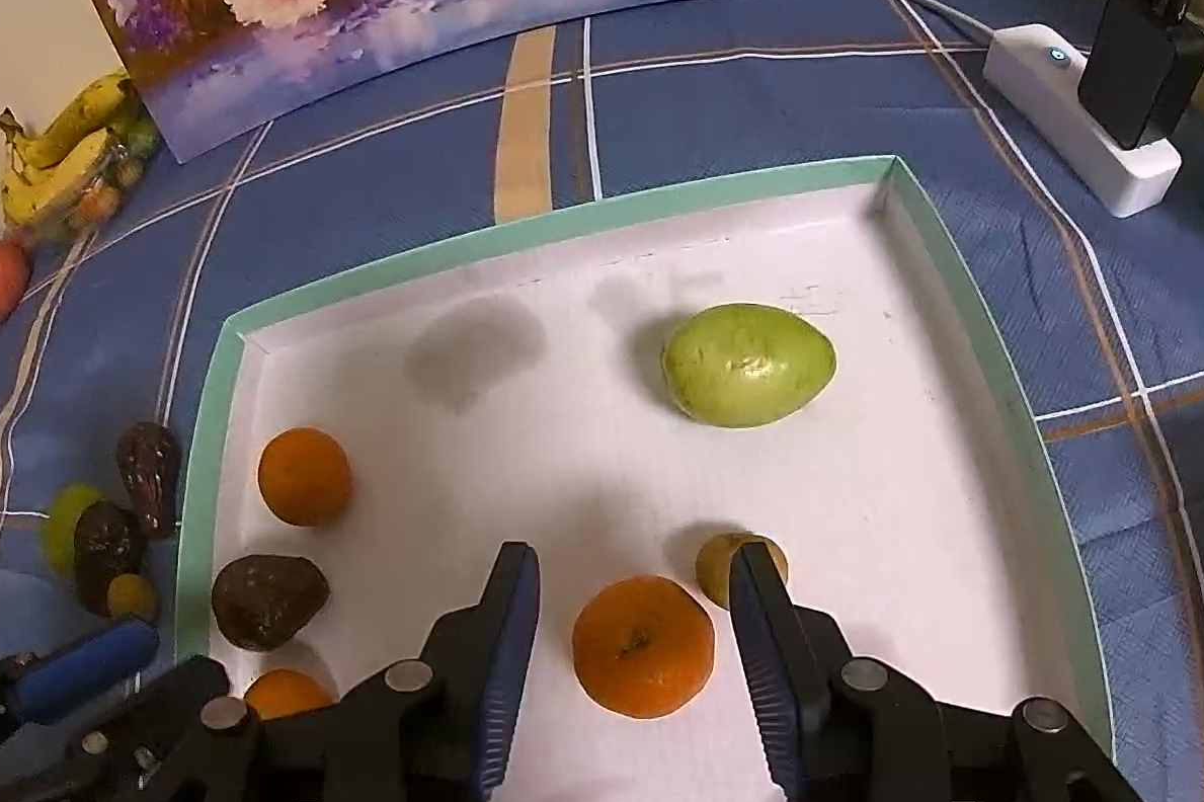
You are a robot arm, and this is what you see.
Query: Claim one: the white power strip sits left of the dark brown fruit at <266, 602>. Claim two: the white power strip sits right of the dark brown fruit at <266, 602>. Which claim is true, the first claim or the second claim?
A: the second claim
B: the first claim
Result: A
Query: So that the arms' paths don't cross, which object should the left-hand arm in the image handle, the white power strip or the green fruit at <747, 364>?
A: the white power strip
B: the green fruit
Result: B
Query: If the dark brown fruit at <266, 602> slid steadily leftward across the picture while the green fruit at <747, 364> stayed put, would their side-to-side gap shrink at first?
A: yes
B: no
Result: B
